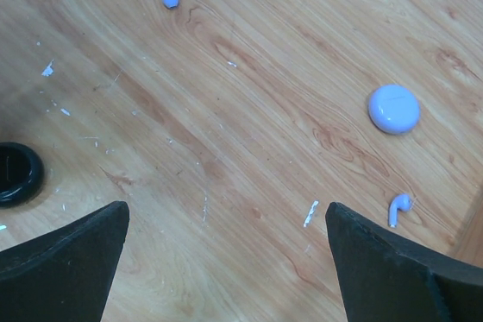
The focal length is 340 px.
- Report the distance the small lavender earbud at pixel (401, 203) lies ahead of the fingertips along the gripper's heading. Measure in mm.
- approximately 86 millimeters
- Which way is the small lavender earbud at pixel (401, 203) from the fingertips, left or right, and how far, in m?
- right by 0.149 meters
